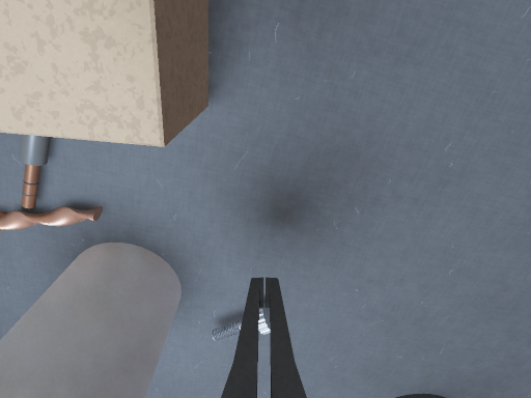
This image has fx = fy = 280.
- in-plane offset from the gripper's centerline to the plug at (32, 159): 0.115 m to the left, 0.054 m up
- in-plane offset from the gripper's centerline to the bolt at (236, 325): 0.019 m to the left, 0.066 m down
- in-plane offset from the gripper's centerline to the mug at (93, 328): 0.076 m to the left, 0.009 m down
- in-plane offset from the gripper's centerline to the box at (103, 68): 0.039 m to the left, 0.097 m up
